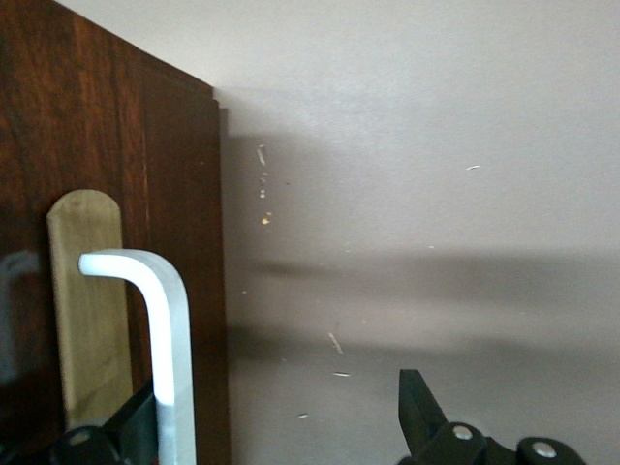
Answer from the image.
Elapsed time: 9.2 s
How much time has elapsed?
9.2 seconds have elapsed.
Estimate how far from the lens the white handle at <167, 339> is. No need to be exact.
123 mm
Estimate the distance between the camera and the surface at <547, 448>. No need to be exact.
93 mm
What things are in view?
A dark wooden panel, a white handle on a tan plate, a scuffed pale wall and black gripper fingers are in view.
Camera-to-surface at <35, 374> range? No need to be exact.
121 mm
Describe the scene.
A dark brown wooden panel stands on the left, with a bent white handle mounted on a light tan plate. Behind it is a plain greyish wall with scuffs, chips and soft shadows. Black gripper fingers poke in along the bottom edge.
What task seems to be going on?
The gripper seems to be reaching for the handle, perhaps to open a door or cabinet.
